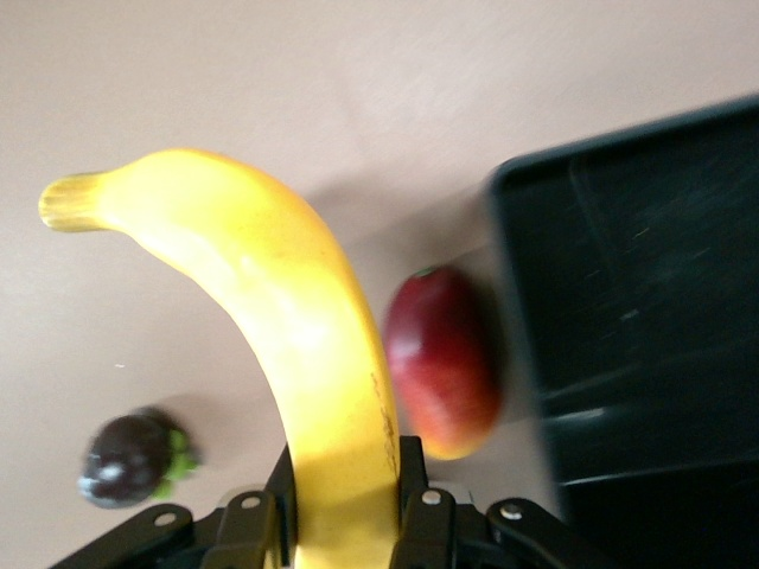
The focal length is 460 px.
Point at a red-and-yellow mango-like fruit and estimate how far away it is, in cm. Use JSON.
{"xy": [441, 362], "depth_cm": 24.3}
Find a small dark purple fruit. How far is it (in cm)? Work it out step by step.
Location: (128, 458)
Edge pixels: (102, 427), (164, 496)
Size in pixels = sqrt((164 - 102)**2 + (496 - 427)**2) = 93 px
Real size ~ 6.5 cm
Depth = focal length * real size / size in pixels = 460 * 6.5 / 93 = 32.2 cm
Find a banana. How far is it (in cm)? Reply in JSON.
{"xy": [298, 344], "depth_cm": 12.2}
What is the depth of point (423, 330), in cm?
24.4
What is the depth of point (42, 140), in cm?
29.4
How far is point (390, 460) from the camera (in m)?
0.13
